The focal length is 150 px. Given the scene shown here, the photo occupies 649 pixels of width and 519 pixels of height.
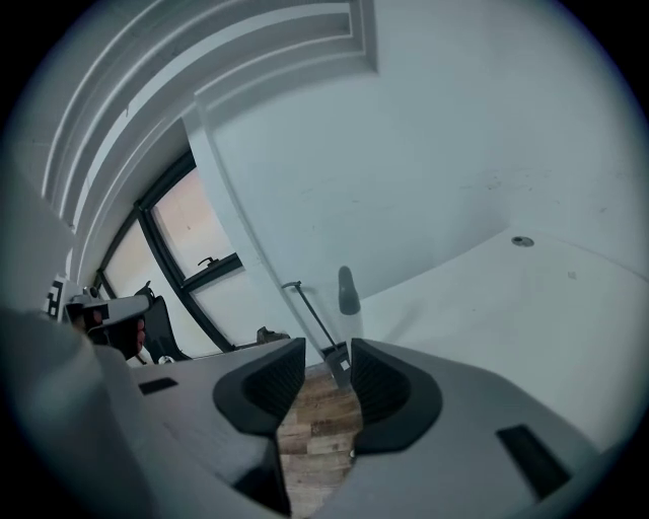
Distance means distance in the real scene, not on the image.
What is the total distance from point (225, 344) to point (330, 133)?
1.928 metres

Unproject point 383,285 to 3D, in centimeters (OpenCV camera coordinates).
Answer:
(34.3, 13.1, 88.0)

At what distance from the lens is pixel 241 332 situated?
1.313 m

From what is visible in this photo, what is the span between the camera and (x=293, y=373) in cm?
8.4

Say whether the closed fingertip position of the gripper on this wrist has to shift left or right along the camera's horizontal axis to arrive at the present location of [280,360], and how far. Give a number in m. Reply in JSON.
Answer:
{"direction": "left", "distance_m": 0.018}

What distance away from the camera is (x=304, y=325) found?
937mm

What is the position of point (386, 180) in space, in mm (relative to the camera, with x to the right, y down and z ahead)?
(299, -410, 677)

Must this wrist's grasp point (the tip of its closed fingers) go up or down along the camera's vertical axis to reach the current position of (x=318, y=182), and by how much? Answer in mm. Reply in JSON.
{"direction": "up", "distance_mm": 433}

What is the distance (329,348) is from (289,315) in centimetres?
41.7

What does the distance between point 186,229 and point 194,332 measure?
1.140 m

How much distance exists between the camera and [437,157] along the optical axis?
2.039ft

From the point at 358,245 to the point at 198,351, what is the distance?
218.3 centimetres

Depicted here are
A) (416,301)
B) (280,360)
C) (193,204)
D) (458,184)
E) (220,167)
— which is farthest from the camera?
(193,204)

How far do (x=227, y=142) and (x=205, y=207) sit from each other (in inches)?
22.09

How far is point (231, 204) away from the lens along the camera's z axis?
0.633 meters

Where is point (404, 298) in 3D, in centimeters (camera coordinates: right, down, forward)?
(17.5, 7.9, 31.9)

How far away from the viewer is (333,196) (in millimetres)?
696

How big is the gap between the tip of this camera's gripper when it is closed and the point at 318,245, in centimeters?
68.5

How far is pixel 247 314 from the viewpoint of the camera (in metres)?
1.234

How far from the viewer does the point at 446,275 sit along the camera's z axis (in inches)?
12.58

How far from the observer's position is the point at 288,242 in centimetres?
76.0

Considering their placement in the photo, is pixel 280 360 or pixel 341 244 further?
pixel 341 244

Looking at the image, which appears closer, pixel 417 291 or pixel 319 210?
pixel 417 291

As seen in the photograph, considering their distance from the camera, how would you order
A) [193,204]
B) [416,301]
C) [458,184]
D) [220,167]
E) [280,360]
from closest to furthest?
[280,360], [416,301], [220,167], [458,184], [193,204]

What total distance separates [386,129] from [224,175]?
0.827 meters

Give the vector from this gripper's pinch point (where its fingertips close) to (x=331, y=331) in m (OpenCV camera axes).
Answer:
(0.038, 0.407, 0.872)

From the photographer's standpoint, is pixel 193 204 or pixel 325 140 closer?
pixel 325 140
